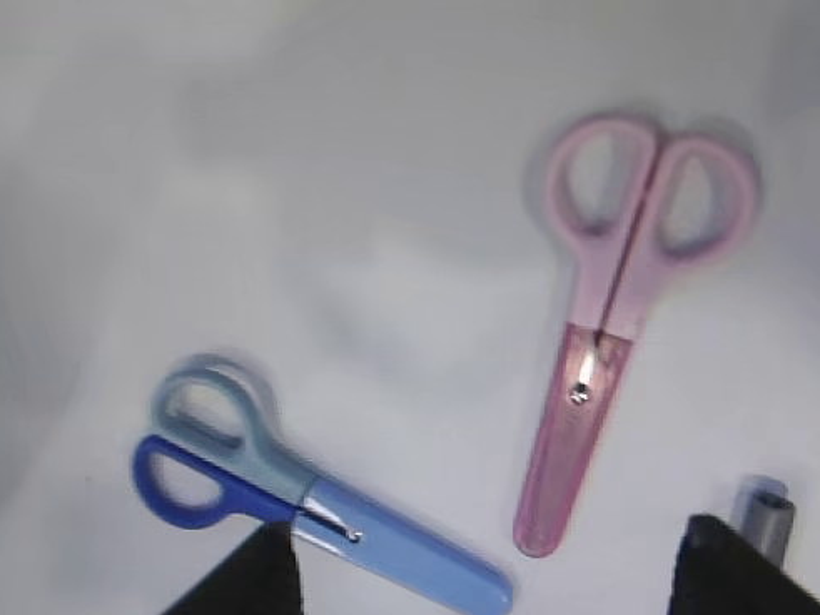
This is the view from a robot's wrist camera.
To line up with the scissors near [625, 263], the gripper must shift right.
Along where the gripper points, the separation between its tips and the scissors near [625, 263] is 4 in.
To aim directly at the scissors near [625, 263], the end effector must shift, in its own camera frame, up.
